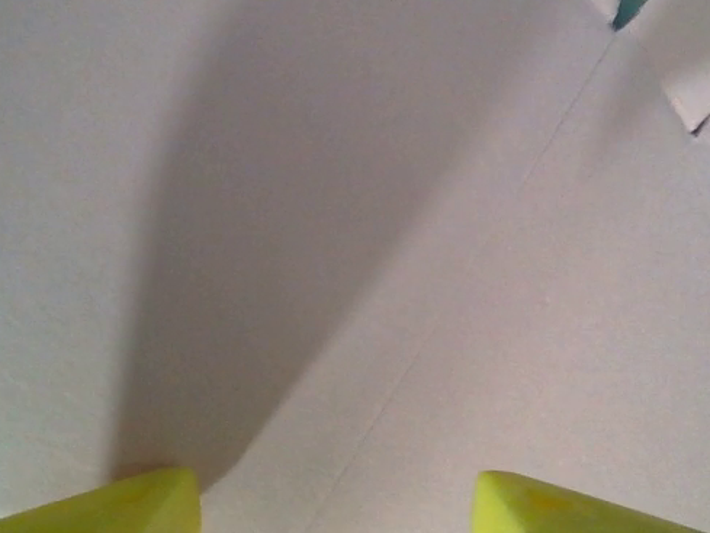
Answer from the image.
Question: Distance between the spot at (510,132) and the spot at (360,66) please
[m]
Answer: ~0.044 meters

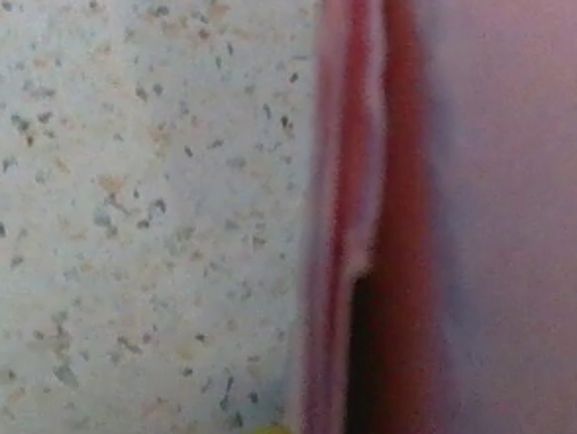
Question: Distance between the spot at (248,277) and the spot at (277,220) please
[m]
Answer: ~0.013 meters

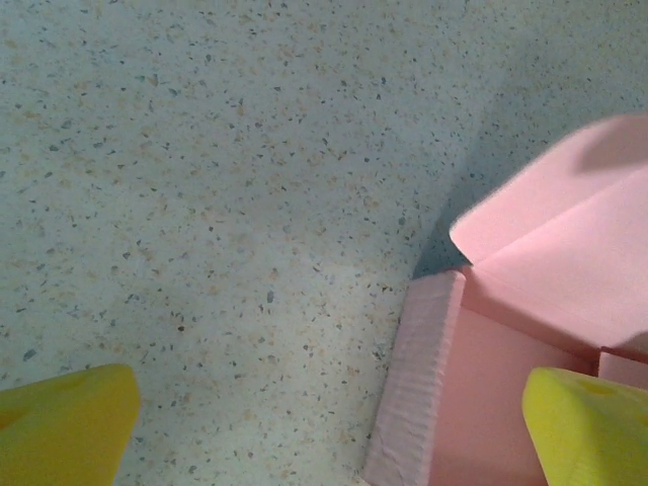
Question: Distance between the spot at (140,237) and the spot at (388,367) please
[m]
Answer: ~0.135 meters

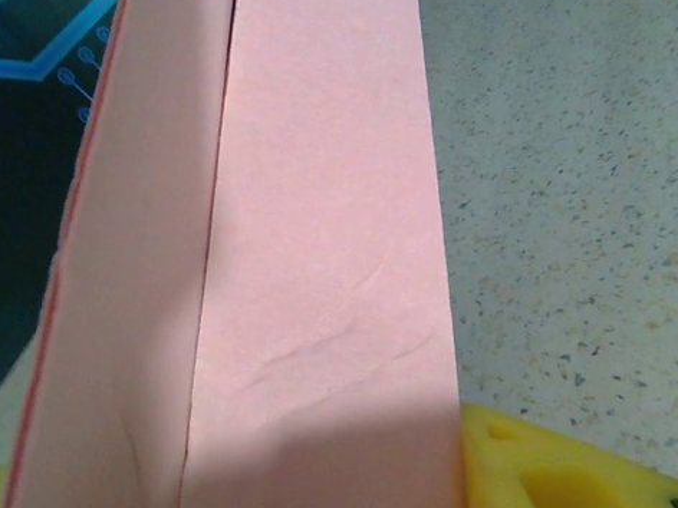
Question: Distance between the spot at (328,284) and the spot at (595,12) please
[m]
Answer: ~0.311 meters

